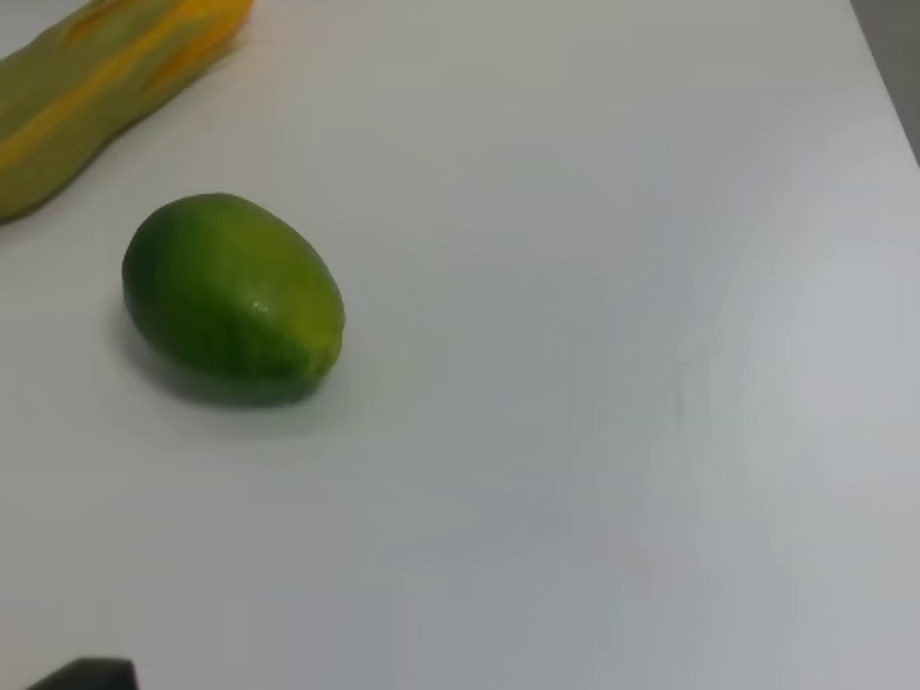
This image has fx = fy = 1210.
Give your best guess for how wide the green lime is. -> Looks like 0.080 metres.
